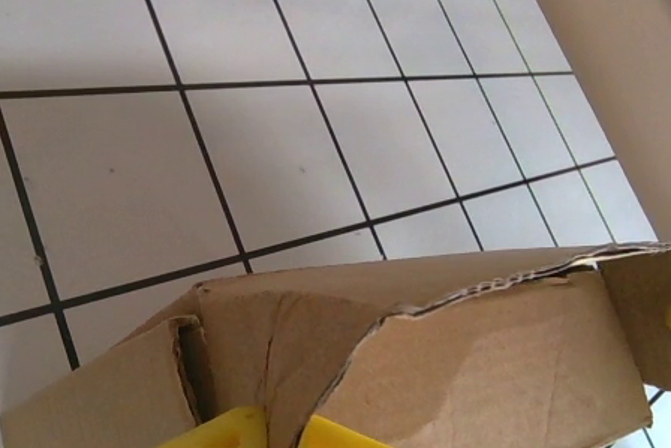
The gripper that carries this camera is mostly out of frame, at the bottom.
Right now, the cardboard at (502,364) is 8.8 cm from the gripper tips.
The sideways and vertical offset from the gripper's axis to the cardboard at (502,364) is 6.3 cm to the right and 2.9 cm down.
